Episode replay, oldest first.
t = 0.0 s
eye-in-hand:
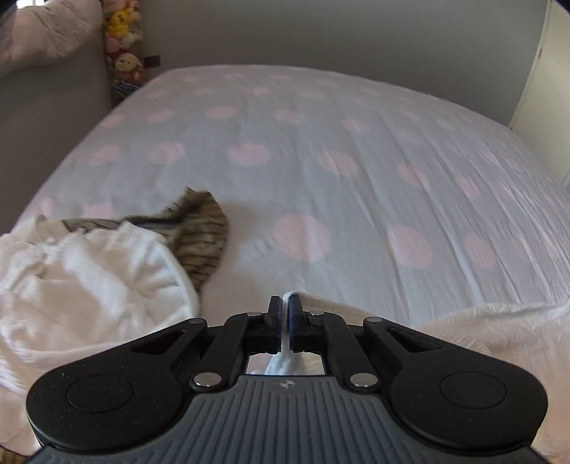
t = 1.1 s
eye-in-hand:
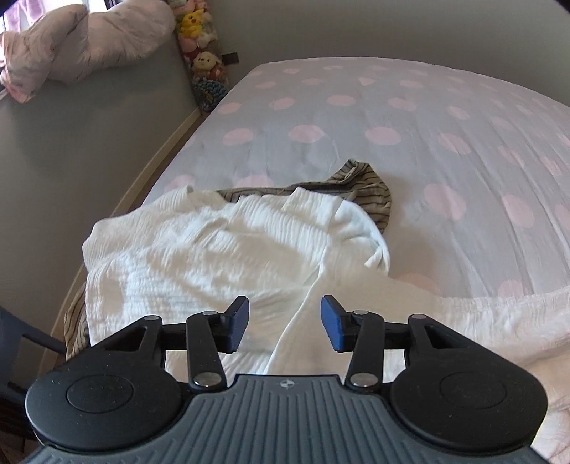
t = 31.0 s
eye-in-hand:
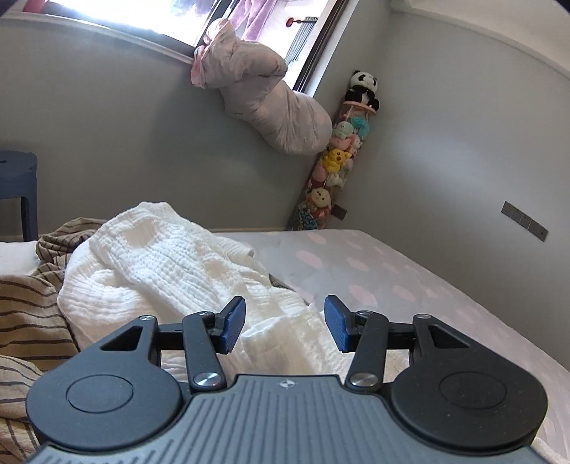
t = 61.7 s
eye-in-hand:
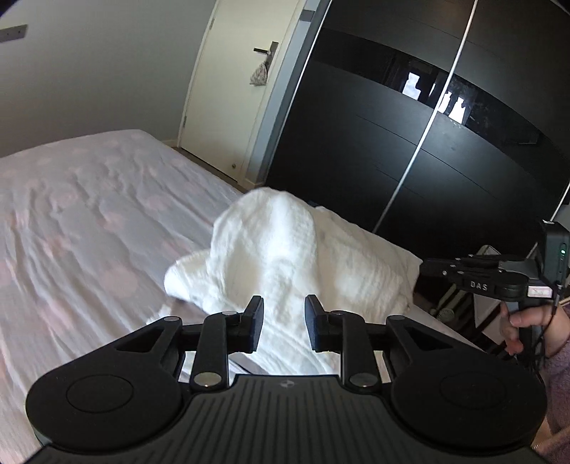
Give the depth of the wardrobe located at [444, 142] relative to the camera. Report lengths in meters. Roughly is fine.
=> approximately 1.14 m
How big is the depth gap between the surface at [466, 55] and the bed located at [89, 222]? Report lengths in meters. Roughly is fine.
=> approximately 0.42 m
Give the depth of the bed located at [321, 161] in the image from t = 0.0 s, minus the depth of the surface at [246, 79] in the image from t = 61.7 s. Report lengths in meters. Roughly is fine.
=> -1.16 m
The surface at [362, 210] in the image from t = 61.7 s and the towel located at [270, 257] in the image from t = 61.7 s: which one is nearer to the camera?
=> the towel located at [270, 257] in the image from t = 61.7 s
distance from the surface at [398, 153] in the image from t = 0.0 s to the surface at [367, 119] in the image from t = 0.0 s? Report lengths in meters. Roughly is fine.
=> approximately 0.14 m
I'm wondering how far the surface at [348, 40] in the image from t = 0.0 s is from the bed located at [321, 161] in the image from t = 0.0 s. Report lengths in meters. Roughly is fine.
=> approximately 1.49 m
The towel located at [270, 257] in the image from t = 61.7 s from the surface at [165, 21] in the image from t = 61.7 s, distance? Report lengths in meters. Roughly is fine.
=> approximately 2.00 m
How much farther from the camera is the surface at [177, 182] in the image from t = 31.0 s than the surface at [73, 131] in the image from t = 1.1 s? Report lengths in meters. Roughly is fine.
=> 0.40 m
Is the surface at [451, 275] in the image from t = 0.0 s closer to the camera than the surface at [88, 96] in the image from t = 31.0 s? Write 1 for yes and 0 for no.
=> 1
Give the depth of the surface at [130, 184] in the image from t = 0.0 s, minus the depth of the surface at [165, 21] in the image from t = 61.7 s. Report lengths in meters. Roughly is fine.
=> -0.91 m
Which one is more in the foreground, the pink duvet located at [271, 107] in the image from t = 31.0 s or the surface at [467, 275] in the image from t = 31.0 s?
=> the pink duvet located at [271, 107] in the image from t = 31.0 s
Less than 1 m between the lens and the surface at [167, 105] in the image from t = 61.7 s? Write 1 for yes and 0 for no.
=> 0
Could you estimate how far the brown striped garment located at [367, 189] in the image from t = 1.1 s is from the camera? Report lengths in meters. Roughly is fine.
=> approximately 0.34 m
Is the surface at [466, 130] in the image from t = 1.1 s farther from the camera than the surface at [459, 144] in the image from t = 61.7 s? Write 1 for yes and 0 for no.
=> 0
